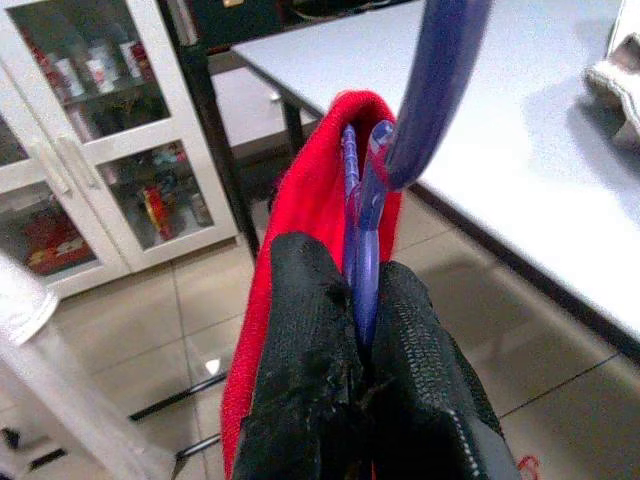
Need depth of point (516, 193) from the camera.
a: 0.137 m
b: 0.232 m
b
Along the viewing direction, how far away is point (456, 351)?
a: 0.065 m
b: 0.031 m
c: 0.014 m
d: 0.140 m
a
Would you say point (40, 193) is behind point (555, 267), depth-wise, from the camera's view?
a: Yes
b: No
a
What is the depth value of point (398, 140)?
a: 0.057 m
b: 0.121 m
a
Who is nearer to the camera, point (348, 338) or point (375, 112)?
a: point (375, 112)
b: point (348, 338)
b
